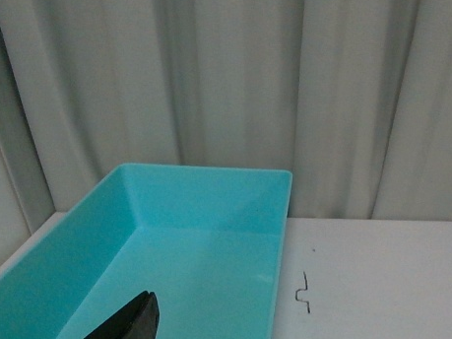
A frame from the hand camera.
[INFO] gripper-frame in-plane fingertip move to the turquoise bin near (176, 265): 5.3 inches left, 9.6 inches down.
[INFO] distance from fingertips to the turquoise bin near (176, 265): 16.8 inches.
